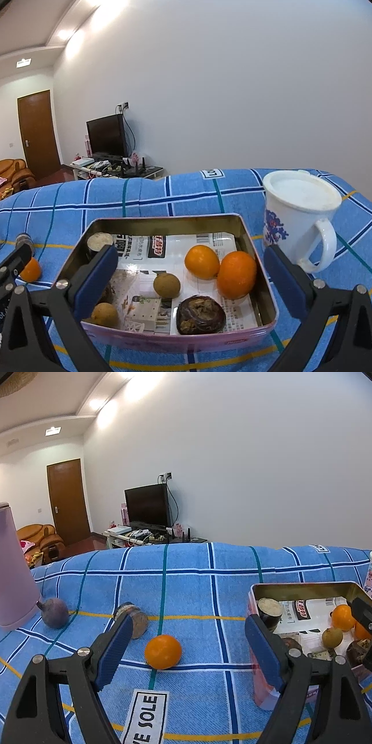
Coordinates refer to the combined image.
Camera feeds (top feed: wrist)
How much distance separates the camera from point (191, 118)?

About 50.3 in.

Quick one: depth of the tin seen at (166, 222)?

Approximately 8.8 in.

Estimate the distance from the camera to point (314, 235).

It's 5.6 in away.

Please identify which of point (317, 252) and point (220, 271) is nearest the camera.

Point (220, 271) sits closer.

What's the depth of point (268, 295) in this frame?

Maybe 4.3 in.

depth of point (212, 105)

The camera is 44.8 in from point (212, 105).

Estimate how far point (268, 295) lies from the tin seen at (166, 222) in the physical scene.

approx 6.0 in

